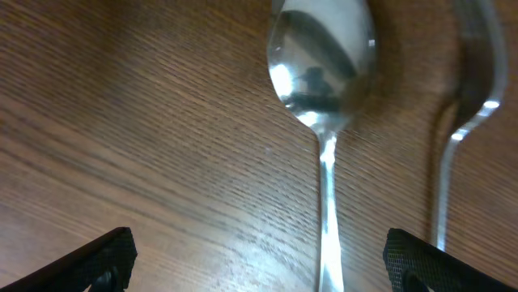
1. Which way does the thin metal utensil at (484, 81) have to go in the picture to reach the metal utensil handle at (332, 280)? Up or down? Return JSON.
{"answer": "down"}
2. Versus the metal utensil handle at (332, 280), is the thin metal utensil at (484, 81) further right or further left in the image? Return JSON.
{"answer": "right"}
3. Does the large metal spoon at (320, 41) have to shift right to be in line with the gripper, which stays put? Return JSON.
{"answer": false}
